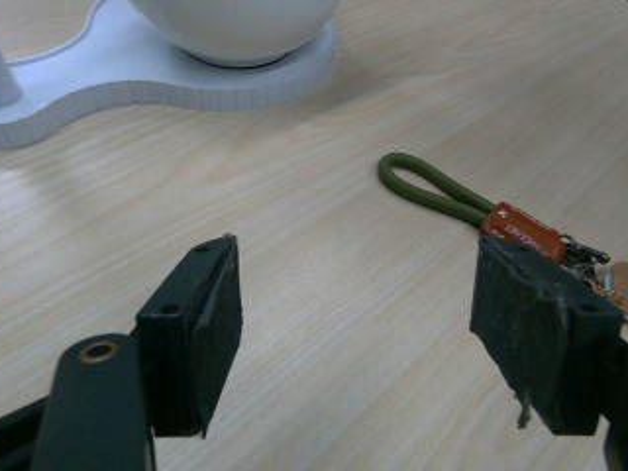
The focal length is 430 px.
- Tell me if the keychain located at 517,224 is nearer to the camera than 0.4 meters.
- Yes
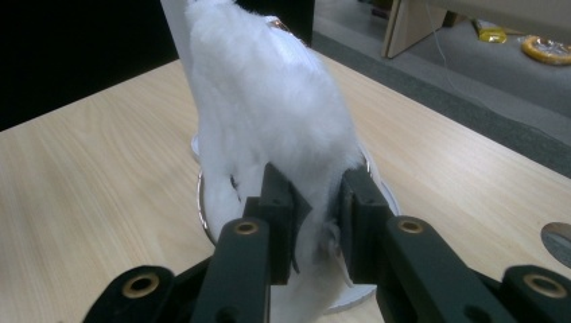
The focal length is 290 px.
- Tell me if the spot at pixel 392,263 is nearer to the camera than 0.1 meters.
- Yes
